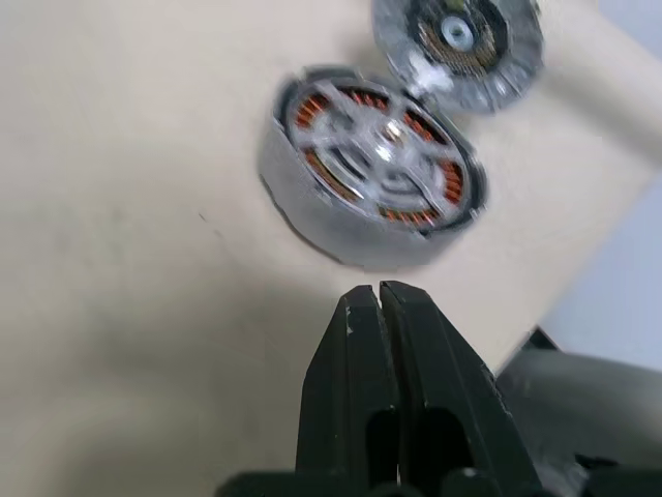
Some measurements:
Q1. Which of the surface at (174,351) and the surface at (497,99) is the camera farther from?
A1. The surface at (497,99)

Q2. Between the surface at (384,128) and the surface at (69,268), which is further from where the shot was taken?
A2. The surface at (384,128)

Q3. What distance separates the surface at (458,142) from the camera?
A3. 6.7 inches

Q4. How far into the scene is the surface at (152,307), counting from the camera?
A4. 4.5 inches

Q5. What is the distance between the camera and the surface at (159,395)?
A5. 4.0 inches

